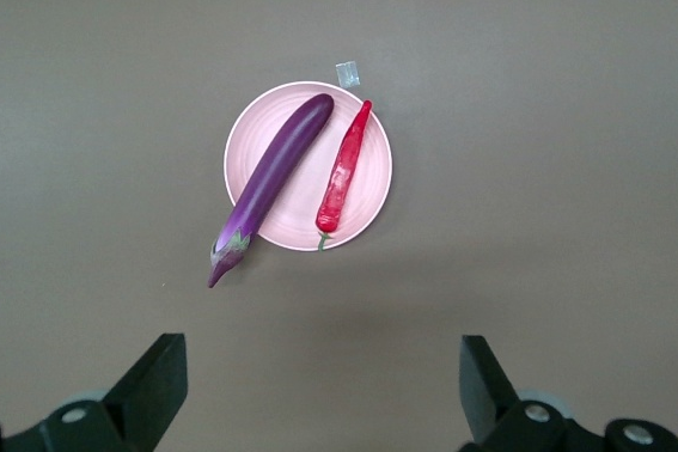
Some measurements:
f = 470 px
Say the depth of the pink plate located at column 380, row 166. Measure in cm. 53.8 centimeters
Should the arm shift up or down, in the image from its camera, to be aimed at the pink plate located at column 380, row 166? up
What left-right shift would put the TCP in line with the pink plate located at column 380, row 166? Measure in cm. right: 4.1 centimeters
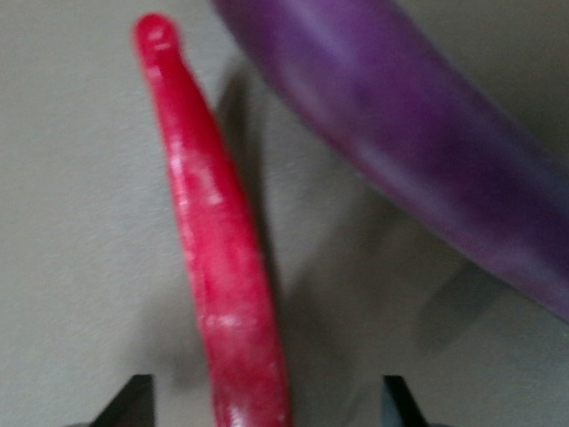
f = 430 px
Say the depth of the chili located at column 222, row 257. Measure in cm. 12.9 centimeters
Should the arm shift up or down, in the image from its camera, to be aimed at the chili located at column 222, row 257? up
What left-right shift would put the TCP in line with the eggplant located at column 434, row 146? Measure in cm. right: 4.6 centimeters
